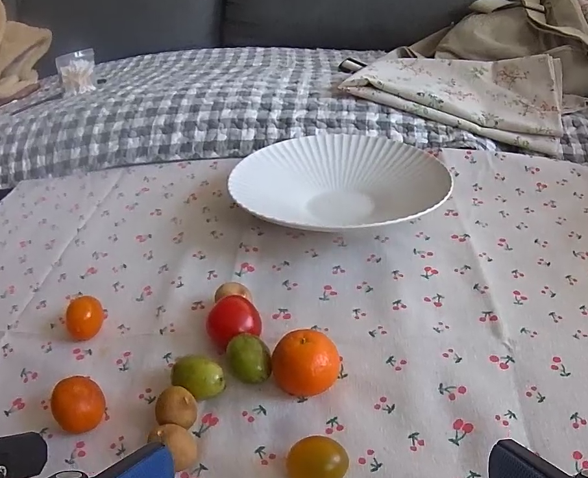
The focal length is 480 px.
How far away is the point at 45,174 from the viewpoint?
0.637 metres

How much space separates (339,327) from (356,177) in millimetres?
224

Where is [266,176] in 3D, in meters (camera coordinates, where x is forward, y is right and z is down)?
(0.500, -0.029, -0.064)

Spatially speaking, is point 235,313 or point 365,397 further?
point 235,313

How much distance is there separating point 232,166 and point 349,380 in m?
0.352

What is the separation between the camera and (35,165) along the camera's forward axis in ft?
2.097

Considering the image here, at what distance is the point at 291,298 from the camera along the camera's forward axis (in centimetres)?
37.2

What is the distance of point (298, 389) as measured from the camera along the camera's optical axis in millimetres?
279

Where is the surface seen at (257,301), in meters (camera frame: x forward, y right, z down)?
(0.373, -0.028, 0.047)

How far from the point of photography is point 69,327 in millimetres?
343

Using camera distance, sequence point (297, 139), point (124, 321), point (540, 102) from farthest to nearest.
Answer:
1. point (540, 102)
2. point (297, 139)
3. point (124, 321)

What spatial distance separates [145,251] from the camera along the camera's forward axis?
17.69 inches

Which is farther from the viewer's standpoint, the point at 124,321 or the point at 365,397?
the point at 124,321

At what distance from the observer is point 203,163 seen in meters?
0.599

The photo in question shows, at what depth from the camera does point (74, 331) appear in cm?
34.1

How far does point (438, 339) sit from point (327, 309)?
8.6 cm

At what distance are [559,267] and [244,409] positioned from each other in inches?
11.64

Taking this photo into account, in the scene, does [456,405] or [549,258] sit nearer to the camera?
[456,405]

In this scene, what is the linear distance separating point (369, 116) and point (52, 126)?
17.96 inches

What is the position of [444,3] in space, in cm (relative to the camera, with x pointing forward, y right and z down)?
(91.6, 30.2, -51.6)

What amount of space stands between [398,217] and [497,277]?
0.107 m

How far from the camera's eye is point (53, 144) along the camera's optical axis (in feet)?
2.092

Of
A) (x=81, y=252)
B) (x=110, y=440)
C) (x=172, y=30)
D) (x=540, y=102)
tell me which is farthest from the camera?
(x=172, y=30)
